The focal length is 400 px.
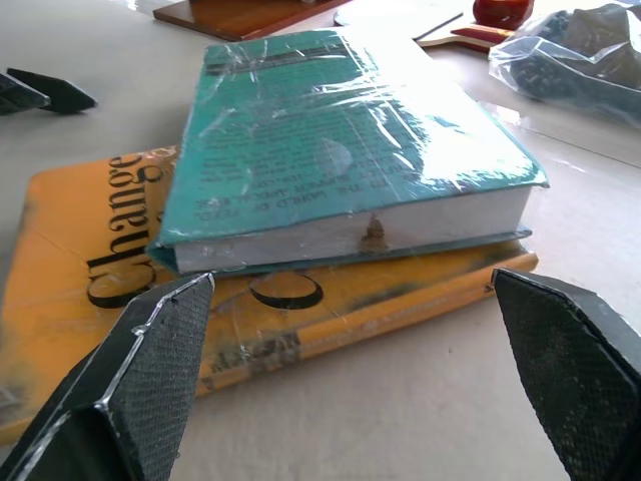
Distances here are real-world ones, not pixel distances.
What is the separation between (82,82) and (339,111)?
0.262 metres

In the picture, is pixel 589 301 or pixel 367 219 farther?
pixel 367 219

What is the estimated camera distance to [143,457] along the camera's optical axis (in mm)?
62

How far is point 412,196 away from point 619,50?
23.2 cm

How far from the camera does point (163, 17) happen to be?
466 mm

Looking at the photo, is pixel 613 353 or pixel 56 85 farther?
pixel 56 85

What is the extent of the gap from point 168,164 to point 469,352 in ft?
0.588

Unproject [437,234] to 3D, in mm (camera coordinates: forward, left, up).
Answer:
(166, -50, 3)

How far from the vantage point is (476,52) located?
0.383 m

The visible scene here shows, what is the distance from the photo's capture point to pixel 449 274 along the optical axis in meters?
0.166

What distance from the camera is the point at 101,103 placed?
0.313 metres

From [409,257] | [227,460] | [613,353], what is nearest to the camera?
[613,353]

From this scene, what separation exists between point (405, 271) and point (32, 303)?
154mm

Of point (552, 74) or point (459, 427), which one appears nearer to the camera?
point (459, 427)

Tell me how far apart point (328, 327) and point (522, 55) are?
11.07 inches

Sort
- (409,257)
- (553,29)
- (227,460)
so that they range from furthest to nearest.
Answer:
(553,29)
(409,257)
(227,460)

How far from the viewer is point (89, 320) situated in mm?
156

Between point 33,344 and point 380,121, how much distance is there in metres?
0.176

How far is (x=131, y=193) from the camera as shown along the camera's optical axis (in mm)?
207

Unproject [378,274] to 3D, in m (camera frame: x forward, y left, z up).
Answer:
(0.166, -0.026, -0.014)

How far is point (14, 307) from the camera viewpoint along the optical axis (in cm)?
15.9

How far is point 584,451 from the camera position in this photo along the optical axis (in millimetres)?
67

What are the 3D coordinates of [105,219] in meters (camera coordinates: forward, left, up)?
(0.193, 0.103, 0.010)
